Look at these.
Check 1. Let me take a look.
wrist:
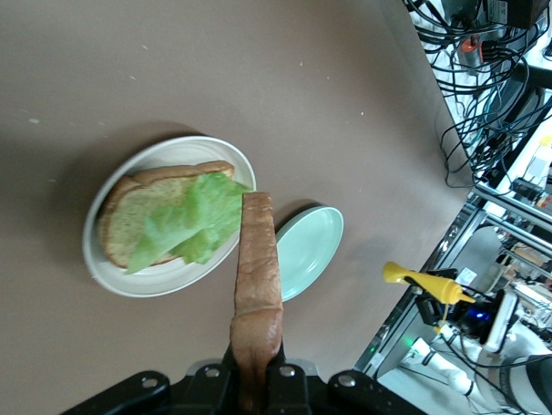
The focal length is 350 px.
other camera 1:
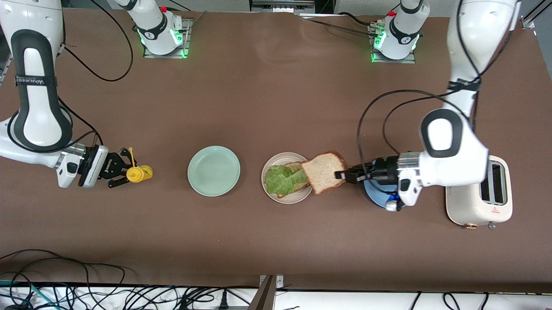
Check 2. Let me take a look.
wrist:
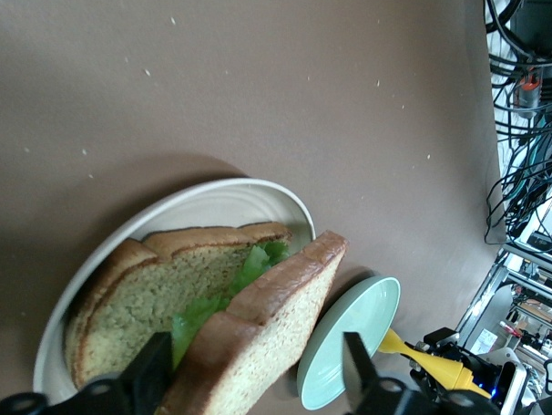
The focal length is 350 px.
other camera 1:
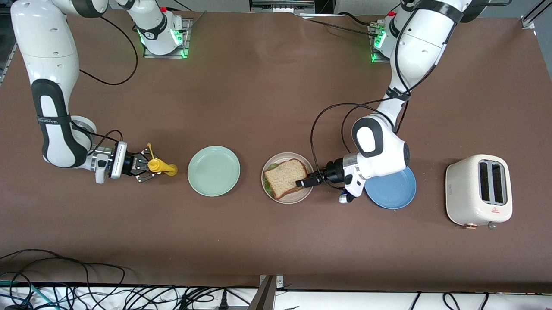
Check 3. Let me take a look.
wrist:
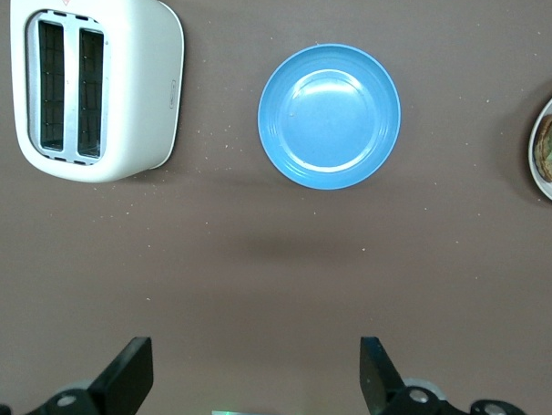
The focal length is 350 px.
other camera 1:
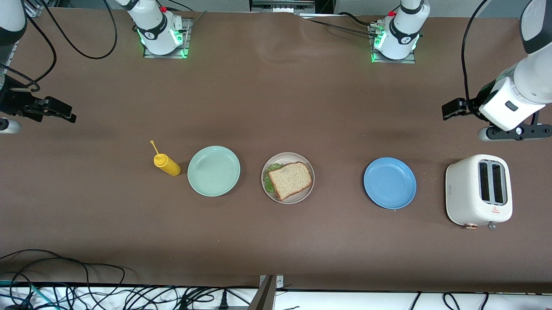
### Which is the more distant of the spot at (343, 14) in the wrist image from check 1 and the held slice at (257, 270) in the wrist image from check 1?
The spot at (343, 14) in the wrist image from check 1.

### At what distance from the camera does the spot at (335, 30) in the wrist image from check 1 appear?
16.8in.

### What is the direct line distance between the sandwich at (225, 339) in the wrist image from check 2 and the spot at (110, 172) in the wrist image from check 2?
3.9in.

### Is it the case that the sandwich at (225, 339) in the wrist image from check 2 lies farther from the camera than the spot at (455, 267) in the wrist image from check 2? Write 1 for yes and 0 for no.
0

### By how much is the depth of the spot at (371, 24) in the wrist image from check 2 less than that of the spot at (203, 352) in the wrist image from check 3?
14.9in.

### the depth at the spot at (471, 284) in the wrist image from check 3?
22.6in.

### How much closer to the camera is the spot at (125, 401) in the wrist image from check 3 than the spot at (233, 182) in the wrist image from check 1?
10.8in.

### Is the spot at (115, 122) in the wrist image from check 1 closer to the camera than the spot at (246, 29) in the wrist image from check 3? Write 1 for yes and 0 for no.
1

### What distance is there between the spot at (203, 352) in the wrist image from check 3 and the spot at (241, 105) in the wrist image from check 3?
17.3in.

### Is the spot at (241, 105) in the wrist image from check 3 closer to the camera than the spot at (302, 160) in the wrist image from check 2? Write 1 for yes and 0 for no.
0

